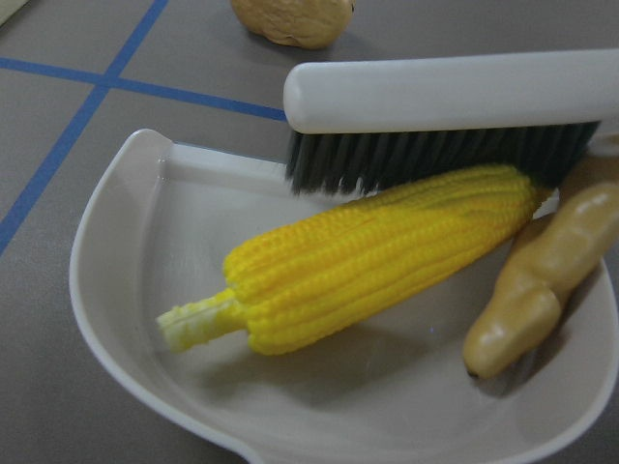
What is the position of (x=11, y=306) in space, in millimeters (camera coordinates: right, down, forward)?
(-140, 34, 209)

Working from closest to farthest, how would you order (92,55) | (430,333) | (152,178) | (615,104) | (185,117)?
1. (615,104)
2. (430,333)
3. (152,178)
4. (185,117)
5. (92,55)

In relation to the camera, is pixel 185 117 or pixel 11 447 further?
pixel 185 117

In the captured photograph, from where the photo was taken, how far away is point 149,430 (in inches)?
7.30

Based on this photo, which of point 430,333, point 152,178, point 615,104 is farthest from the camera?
point 152,178

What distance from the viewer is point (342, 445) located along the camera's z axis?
187 mm

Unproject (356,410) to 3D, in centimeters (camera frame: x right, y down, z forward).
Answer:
(2.0, 7.6, 19.5)

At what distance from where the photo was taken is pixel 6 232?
23.0 cm

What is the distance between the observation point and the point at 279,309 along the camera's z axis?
0.17 metres

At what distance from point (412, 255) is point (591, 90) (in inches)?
3.60

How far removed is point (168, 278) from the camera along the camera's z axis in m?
0.22

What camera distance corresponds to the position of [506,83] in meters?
0.17

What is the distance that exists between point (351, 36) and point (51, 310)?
0.28 meters

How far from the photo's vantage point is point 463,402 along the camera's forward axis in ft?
0.66

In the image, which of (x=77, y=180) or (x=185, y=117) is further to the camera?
(x=185, y=117)

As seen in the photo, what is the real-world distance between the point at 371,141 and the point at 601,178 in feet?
0.32

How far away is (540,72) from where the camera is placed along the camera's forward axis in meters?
0.17

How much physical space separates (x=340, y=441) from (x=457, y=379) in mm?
61

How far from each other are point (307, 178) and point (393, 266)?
0.190 ft

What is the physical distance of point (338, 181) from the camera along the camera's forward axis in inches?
8.31

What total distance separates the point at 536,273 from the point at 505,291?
0.59 inches

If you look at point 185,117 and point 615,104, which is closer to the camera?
point 615,104

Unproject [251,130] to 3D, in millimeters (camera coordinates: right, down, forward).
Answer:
(-36, -65, 282)
